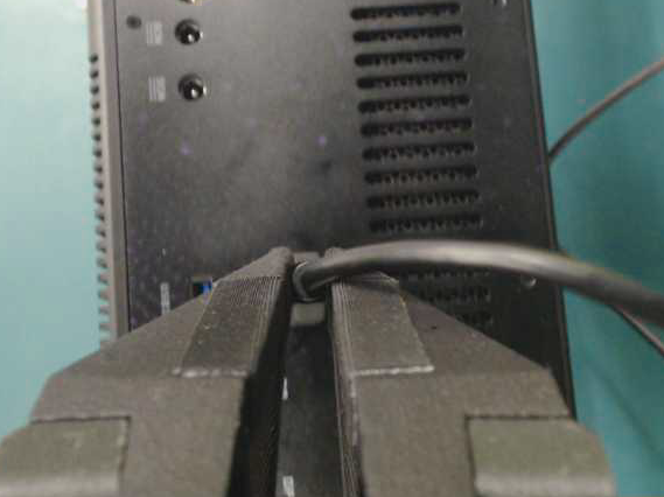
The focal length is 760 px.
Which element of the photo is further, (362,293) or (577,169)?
(577,169)

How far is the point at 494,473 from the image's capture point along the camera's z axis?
78 mm

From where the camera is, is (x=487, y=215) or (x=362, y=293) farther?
(x=487, y=215)

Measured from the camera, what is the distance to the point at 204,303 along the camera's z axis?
117 millimetres

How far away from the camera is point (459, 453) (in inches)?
3.07

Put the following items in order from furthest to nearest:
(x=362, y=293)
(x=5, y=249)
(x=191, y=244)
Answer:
(x=5, y=249)
(x=191, y=244)
(x=362, y=293)

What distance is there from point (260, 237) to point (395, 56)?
0.193 feet

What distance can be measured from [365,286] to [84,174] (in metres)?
0.282

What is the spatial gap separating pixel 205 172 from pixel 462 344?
10.9cm

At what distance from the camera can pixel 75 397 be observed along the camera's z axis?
82 mm

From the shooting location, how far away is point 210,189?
191 millimetres

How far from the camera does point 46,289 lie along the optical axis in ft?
1.218

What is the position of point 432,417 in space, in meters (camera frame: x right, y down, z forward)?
(0.011, 0.018, 0.080)

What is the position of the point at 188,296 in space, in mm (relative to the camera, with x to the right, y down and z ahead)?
(-36, 12, 188)

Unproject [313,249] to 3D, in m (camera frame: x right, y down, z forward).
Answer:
(-0.005, 0.000, 0.192)

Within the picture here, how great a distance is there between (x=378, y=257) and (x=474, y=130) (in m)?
0.084

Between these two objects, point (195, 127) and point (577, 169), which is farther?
point (577, 169)

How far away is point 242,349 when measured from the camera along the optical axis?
0.328ft

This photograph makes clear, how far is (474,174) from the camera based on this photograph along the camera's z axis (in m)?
0.198

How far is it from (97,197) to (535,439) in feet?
0.470

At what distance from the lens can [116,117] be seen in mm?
190

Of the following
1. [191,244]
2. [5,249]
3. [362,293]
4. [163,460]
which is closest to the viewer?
[163,460]
